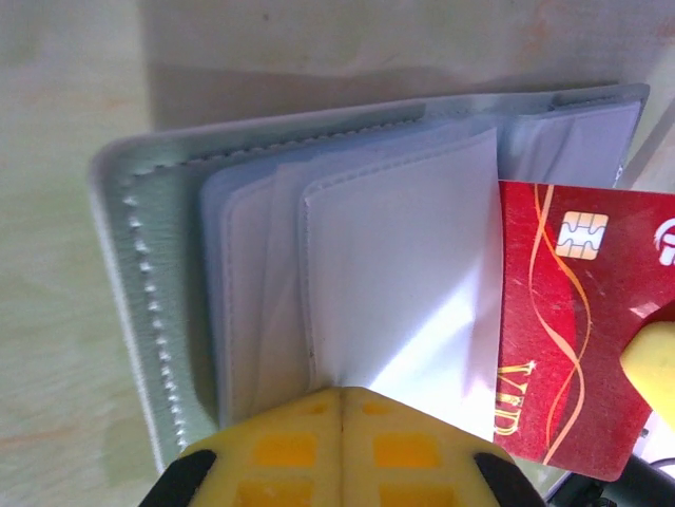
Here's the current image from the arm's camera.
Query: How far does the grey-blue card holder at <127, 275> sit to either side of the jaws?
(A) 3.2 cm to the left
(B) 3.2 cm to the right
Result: (A) 3.2 cm to the left
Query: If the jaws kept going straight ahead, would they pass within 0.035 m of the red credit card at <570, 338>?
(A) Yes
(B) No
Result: (B) No
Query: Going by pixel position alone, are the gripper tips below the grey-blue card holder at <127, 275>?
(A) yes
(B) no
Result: (A) yes
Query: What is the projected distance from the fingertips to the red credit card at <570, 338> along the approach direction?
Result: 1.4 cm
